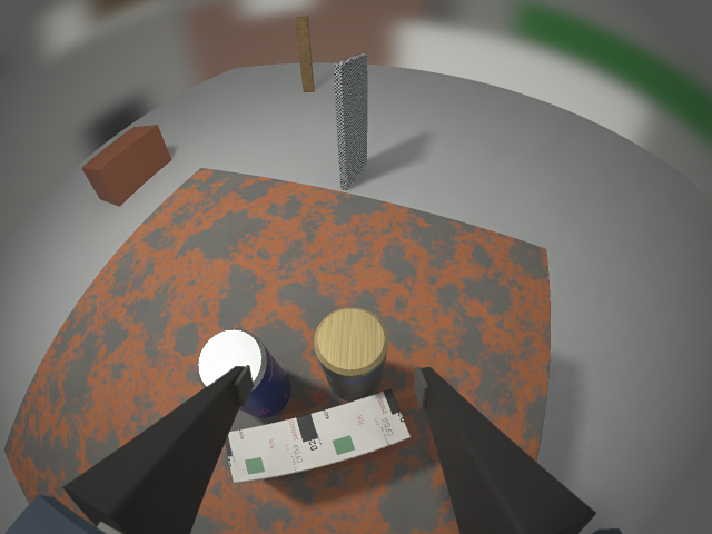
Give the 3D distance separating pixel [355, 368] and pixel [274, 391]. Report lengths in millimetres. 103 mm.
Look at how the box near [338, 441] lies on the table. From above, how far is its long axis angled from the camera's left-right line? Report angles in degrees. 18°.
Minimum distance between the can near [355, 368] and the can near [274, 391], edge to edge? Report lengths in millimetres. 47 mm.
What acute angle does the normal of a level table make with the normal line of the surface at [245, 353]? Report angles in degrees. 0°.
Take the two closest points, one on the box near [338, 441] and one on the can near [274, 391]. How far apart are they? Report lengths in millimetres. 23 mm.
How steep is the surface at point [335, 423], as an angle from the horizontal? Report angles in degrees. 0°.
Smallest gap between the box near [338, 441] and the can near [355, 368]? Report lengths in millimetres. 12 mm.
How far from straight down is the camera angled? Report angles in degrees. 38°.
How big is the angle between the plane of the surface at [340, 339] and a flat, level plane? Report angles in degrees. 0°.
